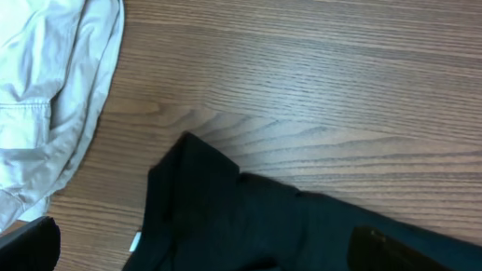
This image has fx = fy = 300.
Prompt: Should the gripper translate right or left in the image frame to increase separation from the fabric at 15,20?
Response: Right

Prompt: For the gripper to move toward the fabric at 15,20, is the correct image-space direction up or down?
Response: Up

